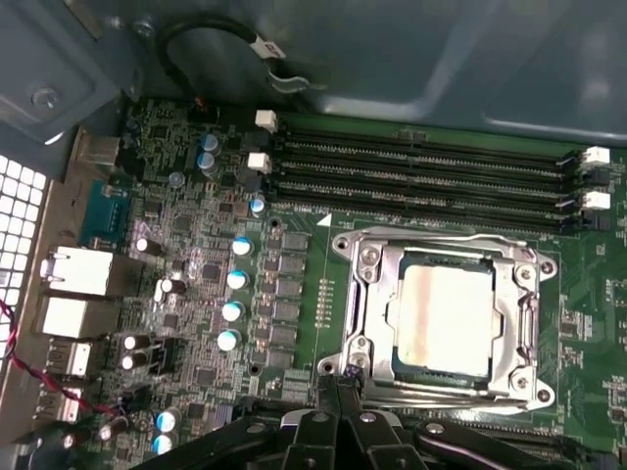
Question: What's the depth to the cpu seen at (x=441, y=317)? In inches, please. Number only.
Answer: 6.6

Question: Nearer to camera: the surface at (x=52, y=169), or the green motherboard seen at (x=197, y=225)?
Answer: surface at (x=52, y=169)

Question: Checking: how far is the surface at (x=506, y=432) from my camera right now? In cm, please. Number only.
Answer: 16.5

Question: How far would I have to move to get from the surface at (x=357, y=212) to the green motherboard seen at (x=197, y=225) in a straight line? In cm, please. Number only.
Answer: 7.6

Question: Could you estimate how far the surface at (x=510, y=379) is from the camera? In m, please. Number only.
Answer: 0.164

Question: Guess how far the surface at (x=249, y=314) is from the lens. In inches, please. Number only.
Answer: 6.9

